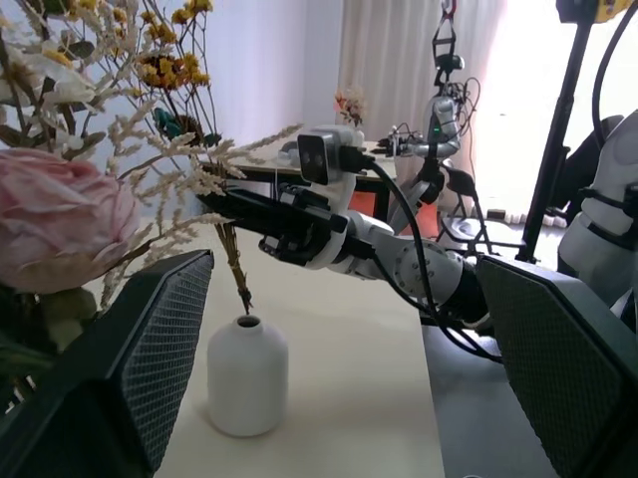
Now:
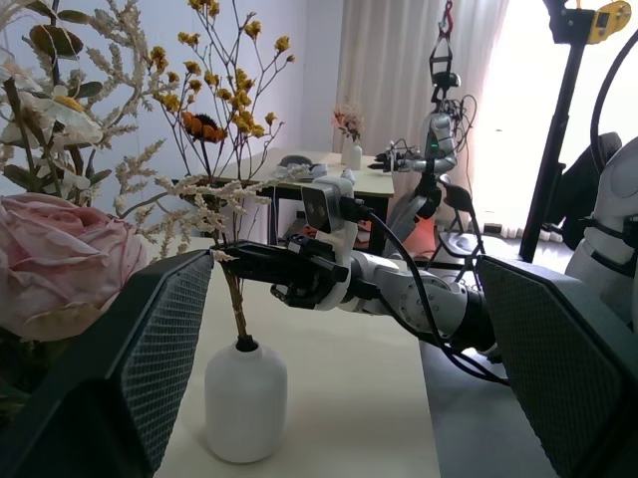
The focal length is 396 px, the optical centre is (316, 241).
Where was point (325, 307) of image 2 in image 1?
moved
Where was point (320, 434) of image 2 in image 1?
[321, 410]
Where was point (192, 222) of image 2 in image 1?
[188, 184]
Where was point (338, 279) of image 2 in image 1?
moved
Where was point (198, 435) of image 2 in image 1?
[201, 410]
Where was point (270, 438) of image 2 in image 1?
[272, 412]
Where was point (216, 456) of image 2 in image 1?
[219, 430]
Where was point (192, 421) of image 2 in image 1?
[195, 398]
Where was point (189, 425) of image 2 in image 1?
[192, 401]
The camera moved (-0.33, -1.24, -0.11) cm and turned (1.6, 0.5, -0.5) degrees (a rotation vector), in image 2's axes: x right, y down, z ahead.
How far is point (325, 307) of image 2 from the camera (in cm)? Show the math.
Same point in image 1: it moved, so can't triangulate
Depth by eye ≈ 37.5 cm
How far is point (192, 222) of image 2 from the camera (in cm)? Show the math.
Same point in image 1: (188, 184)
Lens distortion: small
Corrected for the turn = (188, 184) rotated by (-1.6, -0.5, 0.5) degrees = (185, 194)
Shift in y = 194 - 222 = -28 px
Pixels from centre = 194 - 241 = -47 px
Depth = (focal length × move down - pixels from centre × move ahead) / shift = (396 × (-1.24) - (-47) × (-0.11)) / (-28) = (-491.04 - 5.17) / (-28) = -496.21 / (-28) = 17.7 cm
